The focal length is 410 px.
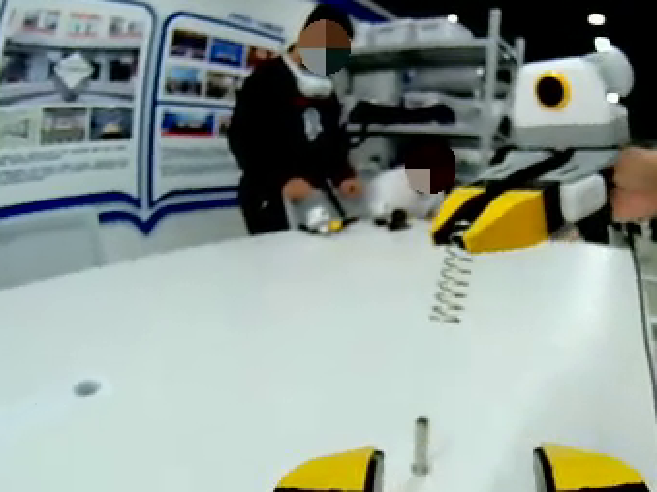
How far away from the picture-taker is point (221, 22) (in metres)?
2.255

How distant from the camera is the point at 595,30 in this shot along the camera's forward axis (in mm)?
3281

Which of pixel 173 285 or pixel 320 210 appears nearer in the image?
pixel 173 285

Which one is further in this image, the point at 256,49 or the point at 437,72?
the point at 437,72

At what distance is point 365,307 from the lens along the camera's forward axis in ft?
2.434

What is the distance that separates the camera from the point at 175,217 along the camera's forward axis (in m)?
2.347

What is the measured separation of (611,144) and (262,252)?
3.334 ft

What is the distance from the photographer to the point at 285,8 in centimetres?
258.7

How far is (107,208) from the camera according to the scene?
1.998m

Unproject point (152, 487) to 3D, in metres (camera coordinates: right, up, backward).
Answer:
(-0.172, -0.202, -0.295)

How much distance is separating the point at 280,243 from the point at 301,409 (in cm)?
87.1

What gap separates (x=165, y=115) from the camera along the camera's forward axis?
7.060 ft

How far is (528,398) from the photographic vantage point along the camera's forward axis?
1.372 feet

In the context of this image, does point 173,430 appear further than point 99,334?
No

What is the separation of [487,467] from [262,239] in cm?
110.4

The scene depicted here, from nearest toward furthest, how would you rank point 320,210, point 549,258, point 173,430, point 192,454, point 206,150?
point 192,454 → point 173,430 → point 549,258 → point 320,210 → point 206,150

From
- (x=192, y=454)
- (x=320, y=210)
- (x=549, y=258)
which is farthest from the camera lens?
(x=320, y=210)

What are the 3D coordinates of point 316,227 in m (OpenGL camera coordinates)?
(-0.041, 0.063, -1.424)

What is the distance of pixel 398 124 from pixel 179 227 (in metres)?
1.484

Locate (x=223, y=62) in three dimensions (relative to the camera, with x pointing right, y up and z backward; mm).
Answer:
(-721, 1119, -2362)

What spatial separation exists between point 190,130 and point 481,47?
1778mm

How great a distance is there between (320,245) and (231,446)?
924mm

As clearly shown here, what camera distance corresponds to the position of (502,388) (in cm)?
44.7
